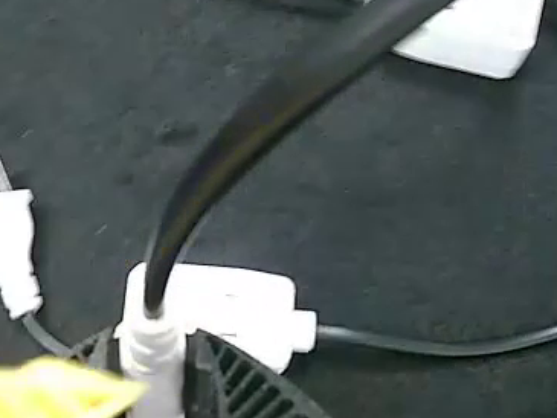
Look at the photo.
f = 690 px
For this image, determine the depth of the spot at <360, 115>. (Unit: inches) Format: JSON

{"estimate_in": 10.0}

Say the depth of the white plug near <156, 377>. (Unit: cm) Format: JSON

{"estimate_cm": 12.4}

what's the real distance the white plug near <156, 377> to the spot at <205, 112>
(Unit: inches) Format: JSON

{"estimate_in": 5.6}

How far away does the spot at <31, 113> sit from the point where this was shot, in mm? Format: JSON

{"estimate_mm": 244}

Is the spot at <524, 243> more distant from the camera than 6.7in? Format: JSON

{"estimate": true}

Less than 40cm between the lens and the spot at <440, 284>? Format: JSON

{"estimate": true}

